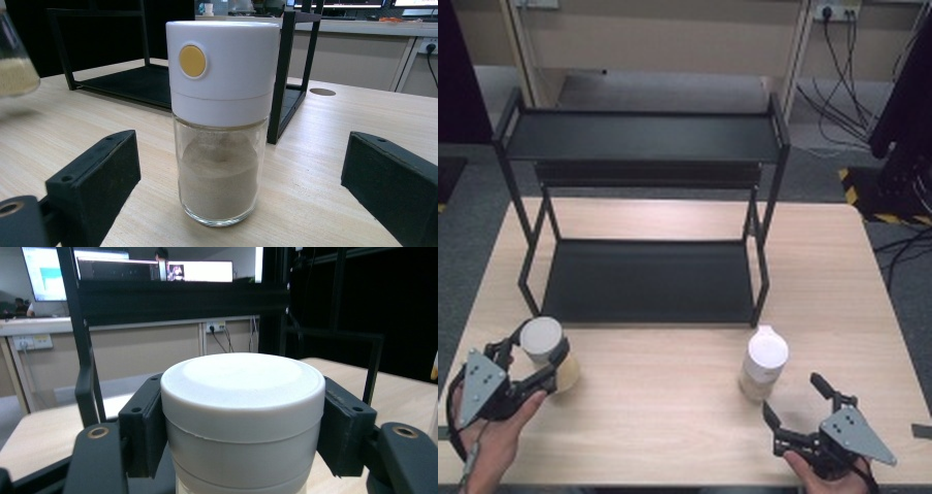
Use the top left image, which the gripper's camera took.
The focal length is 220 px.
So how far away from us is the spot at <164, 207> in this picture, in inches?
6.7 in

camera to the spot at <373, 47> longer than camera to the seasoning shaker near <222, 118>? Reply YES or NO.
YES

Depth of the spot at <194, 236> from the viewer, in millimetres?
148 mm

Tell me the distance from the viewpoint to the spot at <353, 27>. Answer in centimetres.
123.3 cm

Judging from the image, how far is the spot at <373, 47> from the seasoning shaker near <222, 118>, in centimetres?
151.0 cm

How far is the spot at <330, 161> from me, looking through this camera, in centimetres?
23.1 cm

